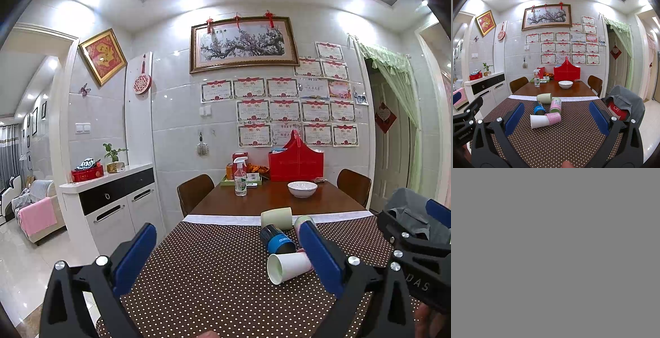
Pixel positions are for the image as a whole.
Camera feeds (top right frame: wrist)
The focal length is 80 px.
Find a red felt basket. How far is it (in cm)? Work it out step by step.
Location: (566, 72)
Edge pixels: (553, 69), (580, 68)
Size in pixels = √((580 - 553)² + (69 - 68)²) = 27 px
True size ≈ 41.3 cm
Depth = focal length · true size / size in pixels = 80 · 41.3 / 27 = 122.4 cm
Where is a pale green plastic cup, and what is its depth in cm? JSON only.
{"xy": [544, 98], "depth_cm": 54.0}
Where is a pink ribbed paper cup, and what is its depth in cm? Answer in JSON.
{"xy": [555, 118], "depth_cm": 34.5}
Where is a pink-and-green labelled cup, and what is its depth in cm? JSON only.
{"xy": [555, 105], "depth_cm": 42.7}
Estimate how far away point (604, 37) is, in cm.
120.3
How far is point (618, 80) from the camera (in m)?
1.829
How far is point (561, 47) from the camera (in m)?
1.300
